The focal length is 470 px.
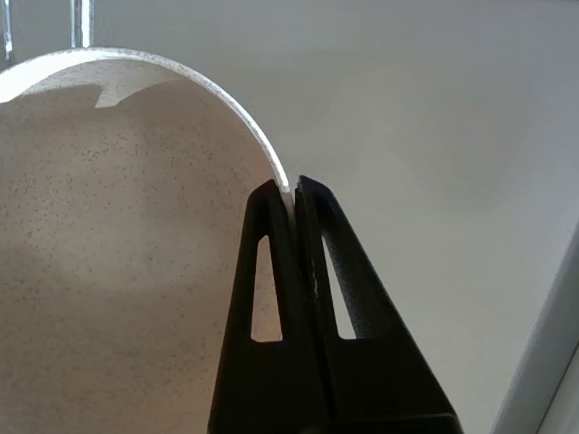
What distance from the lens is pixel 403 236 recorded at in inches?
9.89

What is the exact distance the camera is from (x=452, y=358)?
26.4 cm

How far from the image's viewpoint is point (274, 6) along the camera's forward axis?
0.234 m

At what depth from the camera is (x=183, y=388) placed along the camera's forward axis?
0.511 feet

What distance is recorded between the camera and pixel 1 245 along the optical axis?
0.163 m

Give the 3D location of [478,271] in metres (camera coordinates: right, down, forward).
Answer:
(0.095, 0.028, 0.244)

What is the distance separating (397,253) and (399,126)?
68 mm

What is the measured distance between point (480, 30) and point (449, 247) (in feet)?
0.337

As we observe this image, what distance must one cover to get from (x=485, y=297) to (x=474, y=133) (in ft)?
0.280

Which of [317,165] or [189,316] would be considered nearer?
[189,316]

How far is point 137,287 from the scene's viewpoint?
0.574 feet

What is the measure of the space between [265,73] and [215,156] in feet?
0.323

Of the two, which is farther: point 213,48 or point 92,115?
point 213,48

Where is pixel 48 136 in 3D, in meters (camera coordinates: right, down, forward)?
(-0.086, -0.028, 0.161)

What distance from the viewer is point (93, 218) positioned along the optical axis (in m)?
0.174

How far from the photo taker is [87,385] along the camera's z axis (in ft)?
0.517

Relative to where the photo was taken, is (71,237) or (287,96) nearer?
(71,237)
